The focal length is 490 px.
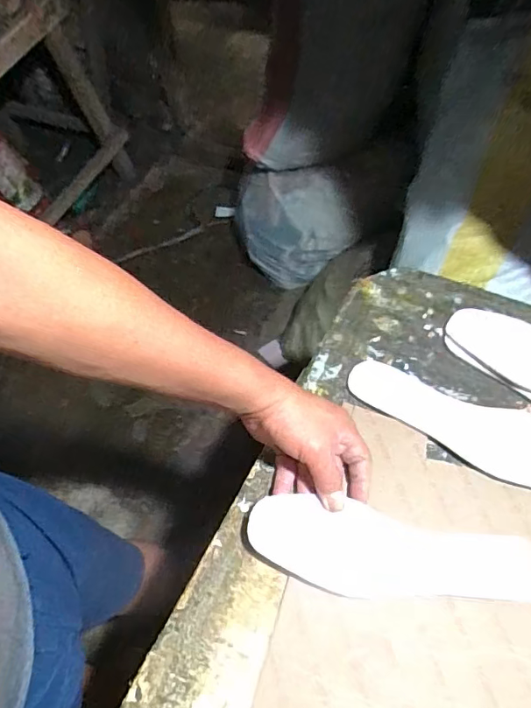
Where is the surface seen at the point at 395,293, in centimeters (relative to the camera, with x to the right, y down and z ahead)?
(15.1, -6.9, 57.4)

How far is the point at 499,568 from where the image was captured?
1.322 ft

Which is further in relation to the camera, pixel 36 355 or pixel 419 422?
pixel 419 422

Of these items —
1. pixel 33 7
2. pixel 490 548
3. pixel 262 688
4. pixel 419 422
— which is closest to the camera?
pixel 262 688

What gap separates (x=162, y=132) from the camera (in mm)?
1803

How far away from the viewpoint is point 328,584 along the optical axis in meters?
0.40

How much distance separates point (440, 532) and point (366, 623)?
0.341 ft

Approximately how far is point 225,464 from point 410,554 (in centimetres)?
84.5

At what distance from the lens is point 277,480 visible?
45.1cm

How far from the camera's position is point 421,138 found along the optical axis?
3.868 feet

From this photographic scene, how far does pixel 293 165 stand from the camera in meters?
1.28

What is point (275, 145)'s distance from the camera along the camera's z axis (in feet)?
4.02

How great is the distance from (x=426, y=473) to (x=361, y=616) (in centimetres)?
14.5

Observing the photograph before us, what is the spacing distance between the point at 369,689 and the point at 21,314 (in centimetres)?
37.5

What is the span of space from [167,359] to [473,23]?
853 mm

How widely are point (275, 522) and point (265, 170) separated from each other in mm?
1101

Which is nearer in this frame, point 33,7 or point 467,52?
point 467,52

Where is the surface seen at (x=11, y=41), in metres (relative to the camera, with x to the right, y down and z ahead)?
(-0.639, -0.784, 1.320)

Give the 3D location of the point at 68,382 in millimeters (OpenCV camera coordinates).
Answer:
(-556, 83, 1397)

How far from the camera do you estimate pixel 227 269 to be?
1.61 m

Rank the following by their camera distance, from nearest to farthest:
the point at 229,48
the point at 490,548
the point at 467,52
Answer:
the point at 490,548 < the point at 467,52 < the point at 229,48

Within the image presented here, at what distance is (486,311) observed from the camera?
21.30 inches

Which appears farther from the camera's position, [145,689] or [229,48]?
[229,48]
